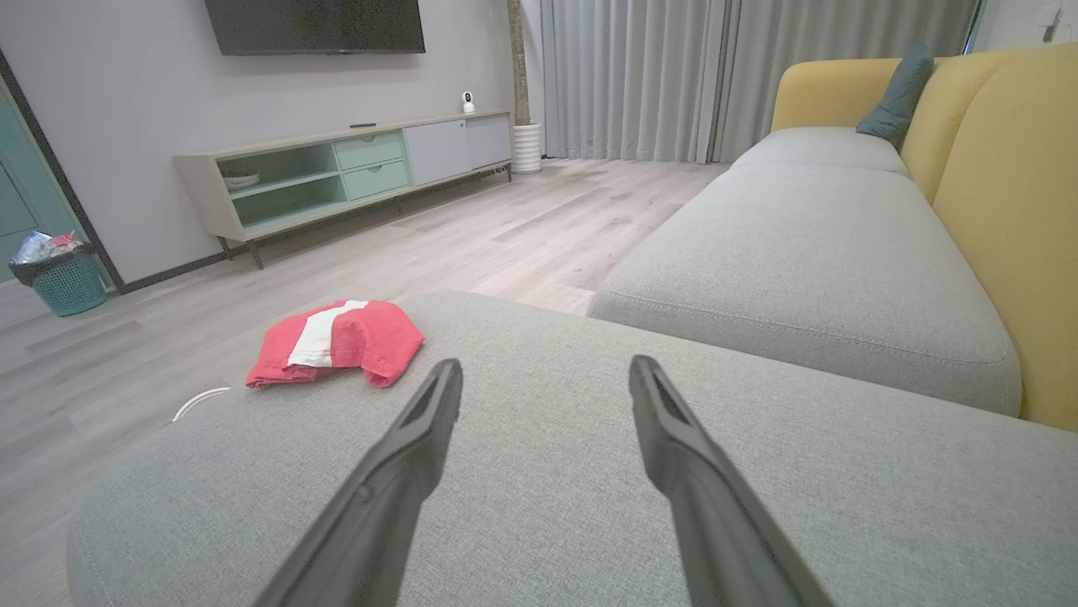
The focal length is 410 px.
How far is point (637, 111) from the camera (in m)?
3.557
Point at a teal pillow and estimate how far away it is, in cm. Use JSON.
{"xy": [888, 119], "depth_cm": 175.1}
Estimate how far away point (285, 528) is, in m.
0.292
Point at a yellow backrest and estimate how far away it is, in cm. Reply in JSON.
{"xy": [994, 196], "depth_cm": 71.9}
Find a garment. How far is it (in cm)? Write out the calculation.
Pixel: (354, 334)
Edges: (262, 344), (421, 343)
Size in the image = sqrt((421 - 262)^2 + (344 - 343)^2) = 159 px
Actual size: about 17.6 cm
Depth = focal length * actual size / size in the image = 410 * 17.6 / 159 = 45.4 cm
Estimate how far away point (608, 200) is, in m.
2.540
